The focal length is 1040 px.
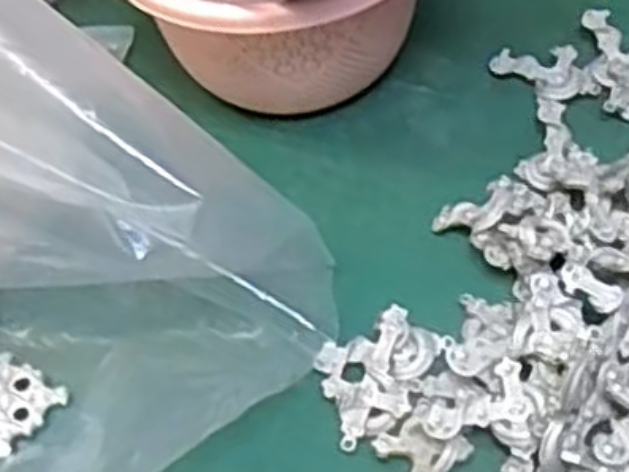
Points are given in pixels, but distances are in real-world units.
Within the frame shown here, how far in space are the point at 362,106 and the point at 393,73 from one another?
0.082ft

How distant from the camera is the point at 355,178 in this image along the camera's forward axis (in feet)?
1.517

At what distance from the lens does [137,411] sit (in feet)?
1.219

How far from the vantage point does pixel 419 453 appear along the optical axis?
36.7 cm

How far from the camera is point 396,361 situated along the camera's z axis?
0.390m

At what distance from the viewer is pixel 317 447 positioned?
1.245 feet

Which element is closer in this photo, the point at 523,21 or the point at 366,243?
the point at 366,243

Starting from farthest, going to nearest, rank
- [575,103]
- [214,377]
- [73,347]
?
[575,103] → [73,347] → [214,377]

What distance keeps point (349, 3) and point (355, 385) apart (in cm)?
15.0

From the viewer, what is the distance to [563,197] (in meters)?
0.421

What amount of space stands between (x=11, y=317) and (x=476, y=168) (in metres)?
0.206

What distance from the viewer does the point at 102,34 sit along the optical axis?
20.68 inches

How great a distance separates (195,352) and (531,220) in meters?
0.138

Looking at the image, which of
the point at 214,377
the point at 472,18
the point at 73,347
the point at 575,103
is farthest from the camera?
the point at 472,18

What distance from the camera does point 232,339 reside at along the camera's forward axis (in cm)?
40.3

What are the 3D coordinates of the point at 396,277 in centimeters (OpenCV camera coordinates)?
(3.4, 1.7, 42.1)

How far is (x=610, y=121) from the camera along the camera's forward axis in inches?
18.04

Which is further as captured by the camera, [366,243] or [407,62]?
[407,62]

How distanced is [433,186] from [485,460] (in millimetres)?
132

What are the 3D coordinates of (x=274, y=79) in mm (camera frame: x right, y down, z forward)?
(-17, -67, 447)

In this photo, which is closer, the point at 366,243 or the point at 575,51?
the point at 366,243

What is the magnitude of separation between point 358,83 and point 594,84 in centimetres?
10.9

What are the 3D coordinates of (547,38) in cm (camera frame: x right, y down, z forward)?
(11.2, -9.5, 49.2)
